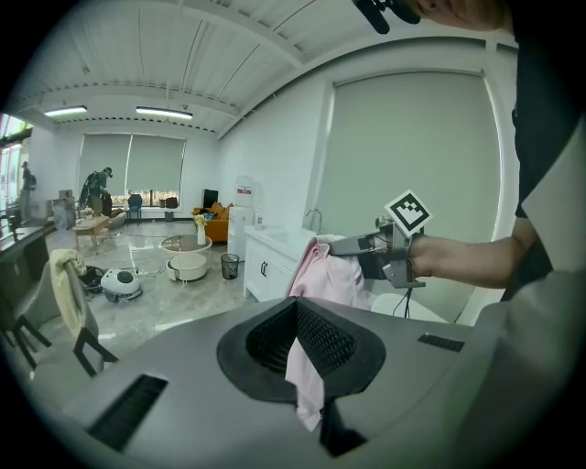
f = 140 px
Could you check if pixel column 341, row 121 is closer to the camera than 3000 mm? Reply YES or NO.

YES

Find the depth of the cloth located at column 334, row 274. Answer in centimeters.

22.1 cm

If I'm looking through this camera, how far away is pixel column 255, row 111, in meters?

2.193 m

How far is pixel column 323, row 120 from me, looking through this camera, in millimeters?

1238 mm

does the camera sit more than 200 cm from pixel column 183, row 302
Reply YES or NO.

NO

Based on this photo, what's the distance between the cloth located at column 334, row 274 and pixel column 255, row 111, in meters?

3.291 m

